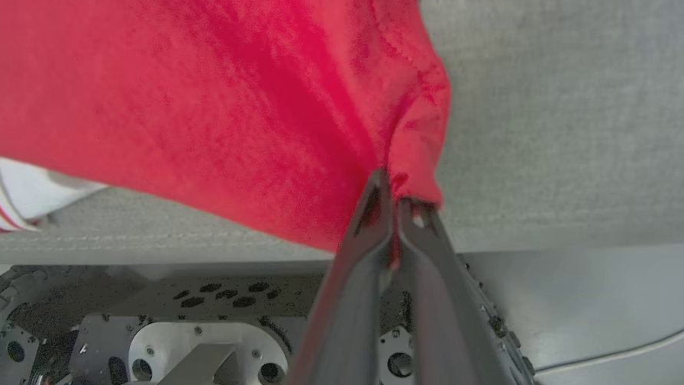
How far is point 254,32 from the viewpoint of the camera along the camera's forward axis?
11.7cm

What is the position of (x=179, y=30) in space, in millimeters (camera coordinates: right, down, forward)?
(-51, -51, 120)

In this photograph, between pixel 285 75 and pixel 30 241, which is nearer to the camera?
pixel 285 75

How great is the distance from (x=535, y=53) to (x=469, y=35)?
2.1cm

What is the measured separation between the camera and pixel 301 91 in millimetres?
120

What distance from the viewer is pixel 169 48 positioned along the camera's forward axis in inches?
4.76

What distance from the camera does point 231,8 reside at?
4.56 inches

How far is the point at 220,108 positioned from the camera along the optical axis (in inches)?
4.81

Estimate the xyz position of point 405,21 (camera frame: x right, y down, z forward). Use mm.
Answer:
(19, -51, 105)

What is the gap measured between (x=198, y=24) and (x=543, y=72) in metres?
0.110

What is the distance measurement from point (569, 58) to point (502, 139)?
0.032 meters

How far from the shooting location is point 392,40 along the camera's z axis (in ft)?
0.350

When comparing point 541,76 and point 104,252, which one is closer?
point 541,76

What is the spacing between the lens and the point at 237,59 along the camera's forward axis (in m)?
0.120

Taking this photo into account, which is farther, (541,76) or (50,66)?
(50,66)

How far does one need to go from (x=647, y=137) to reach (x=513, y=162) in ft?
0.142

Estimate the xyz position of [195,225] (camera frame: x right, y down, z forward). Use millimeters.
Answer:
(-58, 13, 159)

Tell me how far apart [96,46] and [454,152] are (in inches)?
4.83

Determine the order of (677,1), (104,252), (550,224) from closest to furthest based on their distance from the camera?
(677,1)
(550,224)
(104,252)

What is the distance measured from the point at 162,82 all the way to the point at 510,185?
0.395 ft

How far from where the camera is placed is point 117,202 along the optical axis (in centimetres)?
16.5

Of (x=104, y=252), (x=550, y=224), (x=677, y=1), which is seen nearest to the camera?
(x=677, y=1)

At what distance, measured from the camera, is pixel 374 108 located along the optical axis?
0.364 feet
